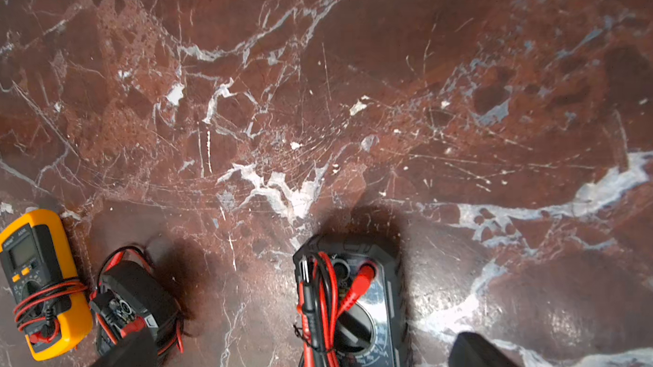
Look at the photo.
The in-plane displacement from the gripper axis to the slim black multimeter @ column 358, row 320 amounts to 3.5 centimeters to the right and 7.8 centimeters down.
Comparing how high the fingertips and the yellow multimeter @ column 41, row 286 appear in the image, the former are lower.
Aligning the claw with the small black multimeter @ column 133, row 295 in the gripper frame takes 13.3 centimeters to the left and 11.0 centimeters down.
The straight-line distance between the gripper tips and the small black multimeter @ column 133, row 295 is 20.8 centimeters.
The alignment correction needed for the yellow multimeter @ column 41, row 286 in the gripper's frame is 27.1 centimeters to the left and 16.5 centimeters down.
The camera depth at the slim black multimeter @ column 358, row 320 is 19.3 centimeters.
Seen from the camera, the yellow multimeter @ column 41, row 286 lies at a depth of 32.9 centimeters.
